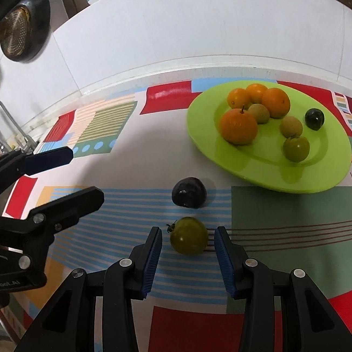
### Check whether the distance from the camera to the dark plum at (x=189, y=192) exceeds 0.06 metres.
yes

### What's the z-distance of the green fruit at (x=189, y=235) from the camera? I need it in m.
0.107 metres

### At what distance from the camera does pixel (x=176, y=88) appear? I need it in m.
0.272 metres

### Next, the distance between the green plate at (x=321, y=178) and the dark plum at (x=189, y=192). I need it in m.
0.123 metres

### In terms of depth, which comes first from the camera: pixel (x=277, y=186) or pixel (x=153, y=95)?
pixel (x=277, y=186)

### Figure out whether pixel (x=134, y=55) or the green plate at (x=321, y=178) is nearer the camera.
the green plate at (x=321, y=178)

### From the camera's point of view, is pixel (x=303, y=84) more than 0.1 metres away?
yes

### What depth would a depth sensor at the camera report for pixel (x=235, y=247)? I need it in m.
0.087 metres

